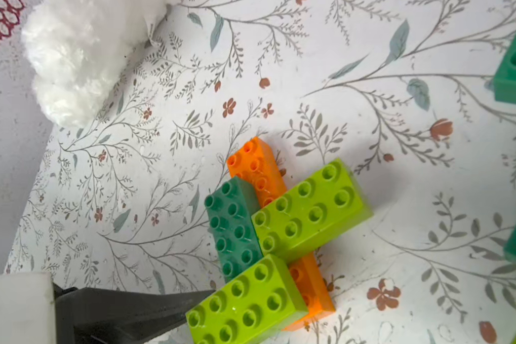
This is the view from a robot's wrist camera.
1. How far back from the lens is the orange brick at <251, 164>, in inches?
9.6 inches.
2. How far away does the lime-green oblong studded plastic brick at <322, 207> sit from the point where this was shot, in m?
0.190 meters.
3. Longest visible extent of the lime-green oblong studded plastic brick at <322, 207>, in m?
0.063 meters.
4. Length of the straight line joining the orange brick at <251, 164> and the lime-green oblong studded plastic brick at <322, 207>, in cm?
7.2 centimeters.
